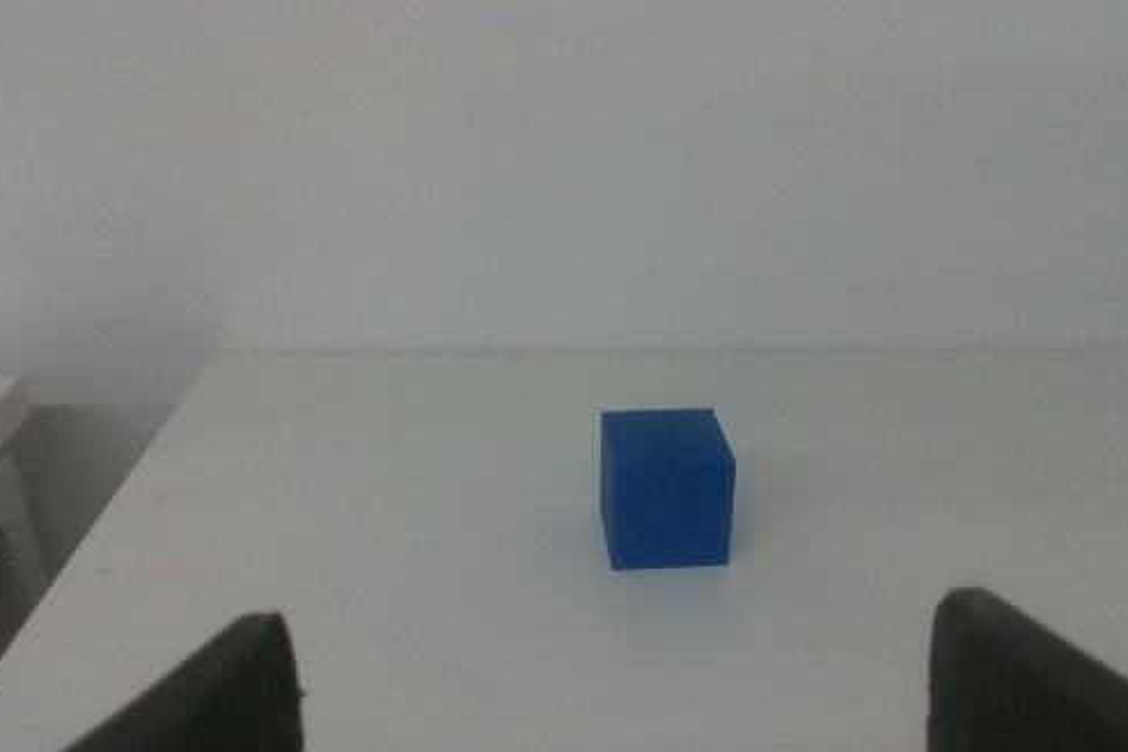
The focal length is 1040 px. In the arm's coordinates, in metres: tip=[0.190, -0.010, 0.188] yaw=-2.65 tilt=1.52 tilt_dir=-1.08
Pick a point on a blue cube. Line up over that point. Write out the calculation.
Blue cube: at (666, 489)
Where the gripper would land: below the picture
Gap right in the picture ≈ 0.029 m
Gap up in the picture ≈ 0.269 m
Picture right, in the arm's axes = (cos(yaw), sin(yaw)) = (cos(-2.65), sin(-2.65)) = (-0.882, -0.472)
Picture up, in the arm's axes = (-sin(yaw), cos(yaw)) = (0.472, -0.882)
Move = gap right · picture right + gap up · picture up = 0.029 · (-0.882, -0.472) + 0.269 · (0.472, -0.882) = (0.101, -0.251) m
Target = tip + move = (0.190, -0.010) + (0.101, -0.251) = (0.291, -0.261) m
Length of the move = √(0.101² + (-0.251)²) = 0.271 m
Lined up to begin with (within 0.02 m)? 0.271 ≥ 0.02, so no
